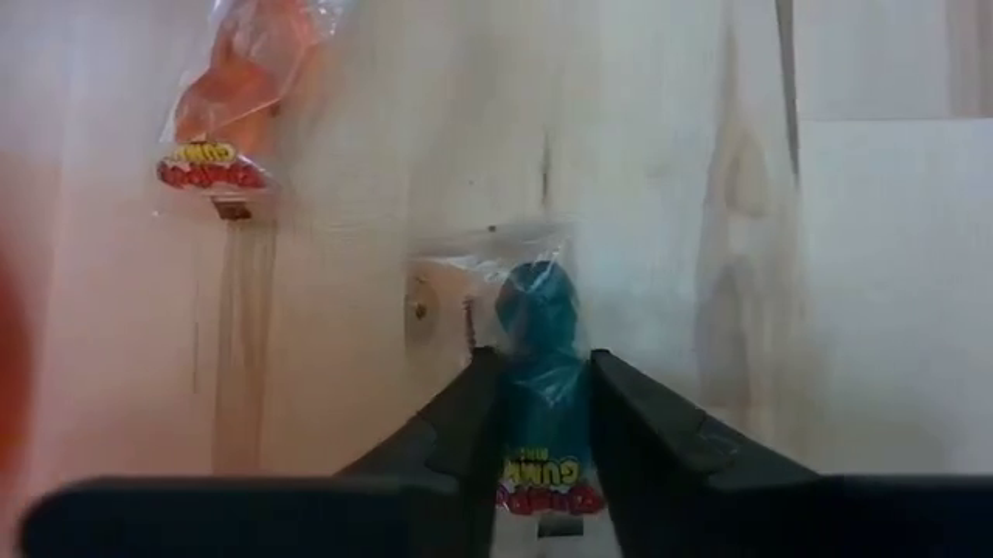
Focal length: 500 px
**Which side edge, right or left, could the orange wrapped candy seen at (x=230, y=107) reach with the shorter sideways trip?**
left

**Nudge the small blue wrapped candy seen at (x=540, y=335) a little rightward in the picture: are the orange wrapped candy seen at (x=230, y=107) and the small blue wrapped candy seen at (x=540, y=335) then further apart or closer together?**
further apart

